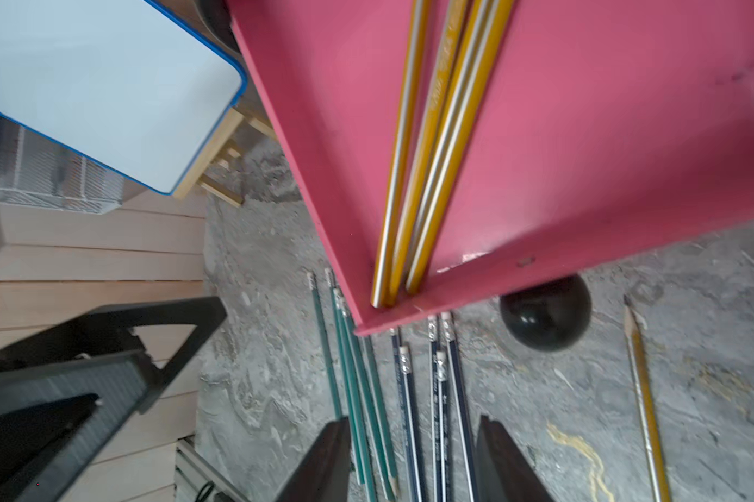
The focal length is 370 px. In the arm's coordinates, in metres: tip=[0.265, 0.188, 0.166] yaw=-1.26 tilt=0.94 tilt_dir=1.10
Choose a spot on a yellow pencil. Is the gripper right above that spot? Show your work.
Yellow pencil: pixel (424, 133)
Where the gripper would land: (614, 359)
Offset right in the picture ≈ -0.031 m
Offset up in the picture ≈ 0.097 m
Picture right, in the arm's axes = (cos(yaw), sin(yaw)) = (cos(-1.26), sin(-1.26)) = (0.306, -0.952)
Picture up, in the arm's axes = (-sin(yaw), cos(yaw)) = (0.952, 0.306)
Move = offset right · picture right + offset up · picture up = -0.031 · (0.306, -0.952) + 0.097 · (0.952, 0.306) = (0.083, 0.059) m
Target = tip + move = (0.265, 0.188) + (0.083, 0.059) = (0.348, 0.247) m
Length of the move = √(0.083² + 0.059²) = 0.102 m
Lined up (within 0.02 m)? 0.102 ≥ 0.02, so no
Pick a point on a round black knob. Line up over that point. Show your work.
Round black knob: pixel (543, 312)
Where the gripper would land: (614, 359)
Offset right in the picture ≈ 0.014 m, ignoring height (the point only appears left of the landing spot because of the viewpoint)
Offset up in the picture ≈ 0.029 m
Picture right, in the arm's axes = (cos(yaw), sin(yaw)) = (cos(-1.26), sin(-1.26)) = (0.306, -0.952)
Picture up, in the arm's axes = (-sin(yaw), cos(yaw)) = (0.952, 0.306)
Move = offset right · picture right + offset up · picture up = 0.014 · (0.306, -0.952) + 0.029 · (0.952, 0.306) = (0.032, -0.004) m
Target = tip + move = (0.265, 0.188) + (0.032, -0.004) = (0.297, 0.184) m
Length of the move = √(0.032² + (-0.004)²) = 0.032 m
Already lined up (within 0.02 m)? 0.032 ≥ 0.02, so no
